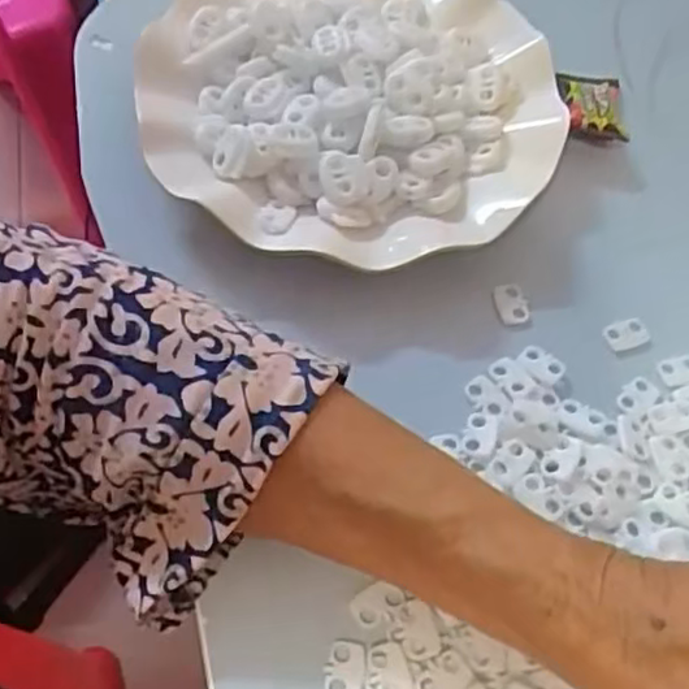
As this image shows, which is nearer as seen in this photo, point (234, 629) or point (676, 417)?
point (234, 629)

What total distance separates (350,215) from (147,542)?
149 mm

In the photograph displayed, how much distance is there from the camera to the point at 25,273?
0.251 meters

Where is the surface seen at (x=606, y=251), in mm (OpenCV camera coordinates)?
(115, -41, 357)

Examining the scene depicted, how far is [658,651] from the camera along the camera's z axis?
7.94 inches

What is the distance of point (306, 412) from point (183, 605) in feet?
0.254

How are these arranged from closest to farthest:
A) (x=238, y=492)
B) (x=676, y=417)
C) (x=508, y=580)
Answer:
(x=508, y=580)
(x=238, y=492)
(x=676, y=417)

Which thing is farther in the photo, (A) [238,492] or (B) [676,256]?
(B) [676,256]

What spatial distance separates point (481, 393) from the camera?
1.030 ft

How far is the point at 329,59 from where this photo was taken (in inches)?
14.24

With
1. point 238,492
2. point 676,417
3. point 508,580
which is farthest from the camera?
point 676,417

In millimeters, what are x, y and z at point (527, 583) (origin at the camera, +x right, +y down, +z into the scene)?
(49, 64, 217)

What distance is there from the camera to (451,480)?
24.1cm

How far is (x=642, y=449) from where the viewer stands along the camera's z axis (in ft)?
1.005

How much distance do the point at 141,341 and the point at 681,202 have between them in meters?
0.259

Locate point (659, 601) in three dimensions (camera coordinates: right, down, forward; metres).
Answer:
(0.081, 0.066, 0.209)

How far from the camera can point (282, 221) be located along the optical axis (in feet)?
1.075

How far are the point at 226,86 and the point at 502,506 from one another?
0.221m

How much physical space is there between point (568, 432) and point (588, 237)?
9.9 centimetres

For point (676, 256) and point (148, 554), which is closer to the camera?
point (148, 554)

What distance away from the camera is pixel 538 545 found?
0.741ft

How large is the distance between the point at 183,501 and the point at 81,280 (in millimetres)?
76

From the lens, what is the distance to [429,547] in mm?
229
